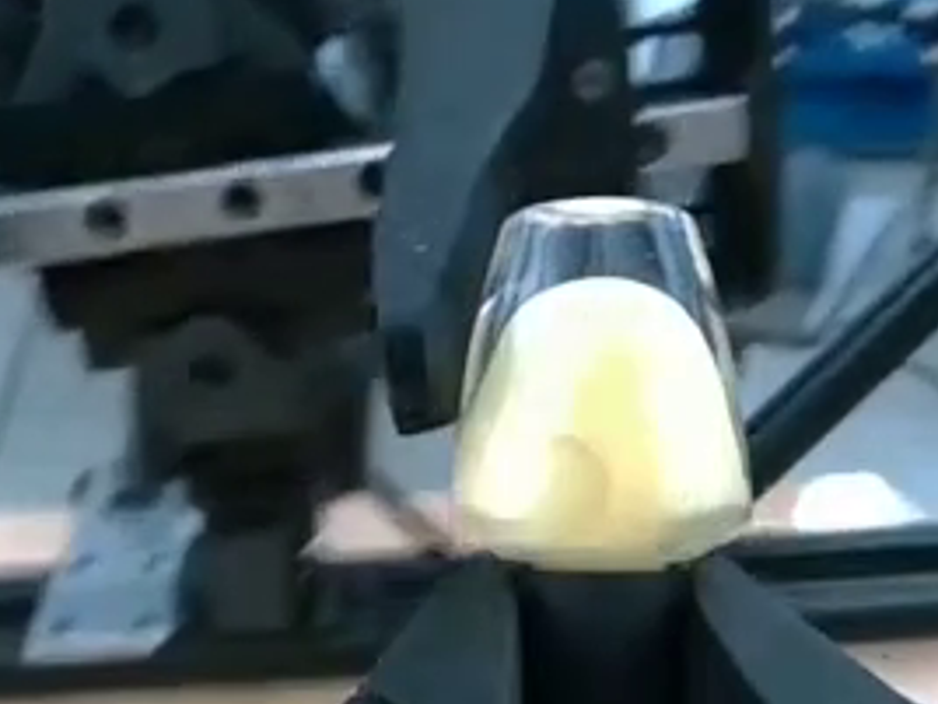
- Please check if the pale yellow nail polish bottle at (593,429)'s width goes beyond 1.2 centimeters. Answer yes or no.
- Yes
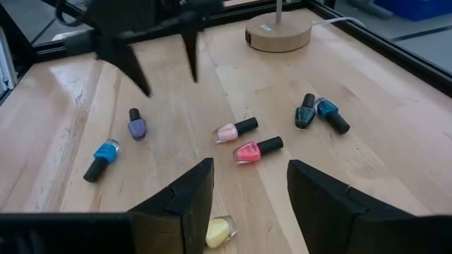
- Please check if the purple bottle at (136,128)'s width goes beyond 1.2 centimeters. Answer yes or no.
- Yes
